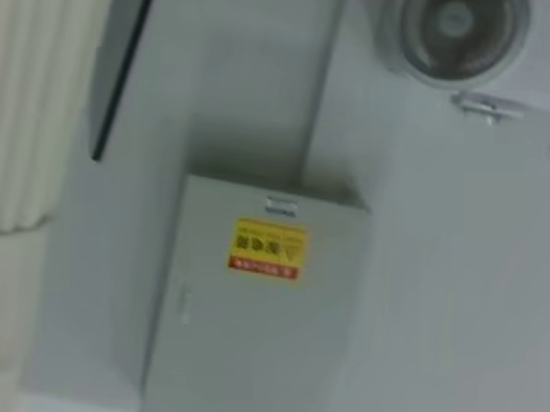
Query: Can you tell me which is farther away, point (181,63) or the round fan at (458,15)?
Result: Point (181,63)
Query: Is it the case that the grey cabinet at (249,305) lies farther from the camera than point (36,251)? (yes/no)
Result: Yes
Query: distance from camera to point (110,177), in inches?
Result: 124.0 inches
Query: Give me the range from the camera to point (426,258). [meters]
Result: 3.216 meters
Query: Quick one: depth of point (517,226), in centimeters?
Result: 320.2 centimeters
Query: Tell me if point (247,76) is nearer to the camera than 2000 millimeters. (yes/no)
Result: No
